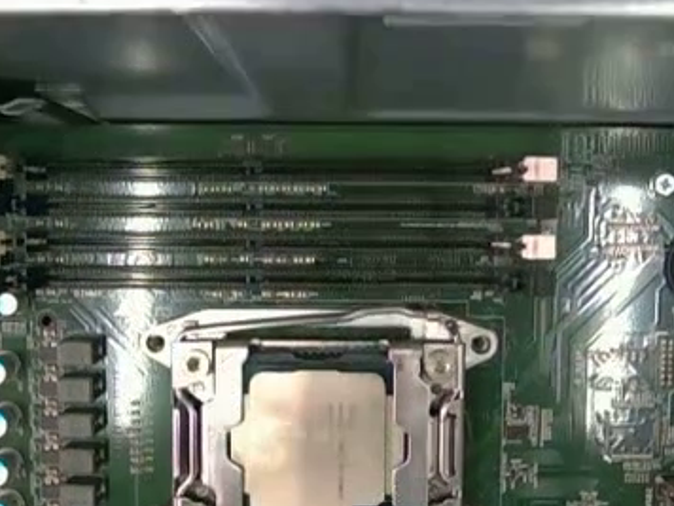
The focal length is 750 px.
the spot at pixel 290,133 distance from viewpoint ... 21.7 cm
the spot at pixel 25,154 ↔ the spot at pixel 290,133 distance ... 7.7 cm
camera range to the spot at pixel 320,442 ... 21.4 cm
camera depth of the spot at pixel 207,194 ... 21.8 cm
the spot at pixel 500,192 camera range ... 21.3 cm
the spot at pixel 347,285 range from camera ... 21.9 cm
the spot at pixel 25,154 depth estimate ... 21.7 cm
